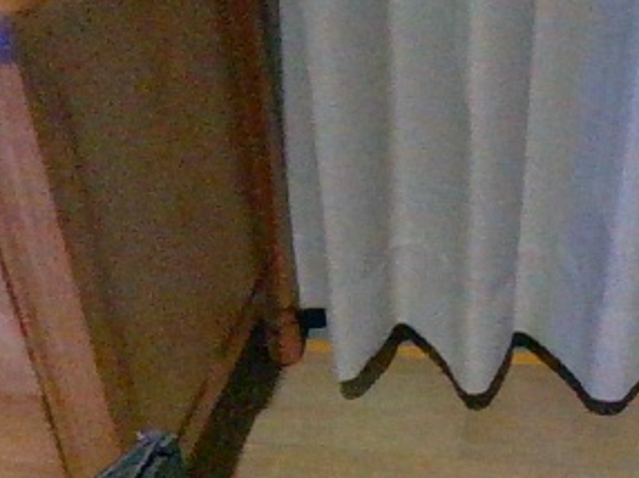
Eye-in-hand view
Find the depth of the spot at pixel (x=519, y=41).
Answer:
72.6 cm
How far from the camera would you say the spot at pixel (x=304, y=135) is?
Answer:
85.7 cm
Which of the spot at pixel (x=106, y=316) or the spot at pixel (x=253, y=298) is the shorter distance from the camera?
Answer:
the spot at pixel (x=106, y=316)
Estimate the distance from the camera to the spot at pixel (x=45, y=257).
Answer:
50.8 cm
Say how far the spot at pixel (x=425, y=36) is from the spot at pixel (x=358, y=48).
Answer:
5.8 cm
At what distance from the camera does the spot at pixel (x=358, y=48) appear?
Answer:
76.6 cm
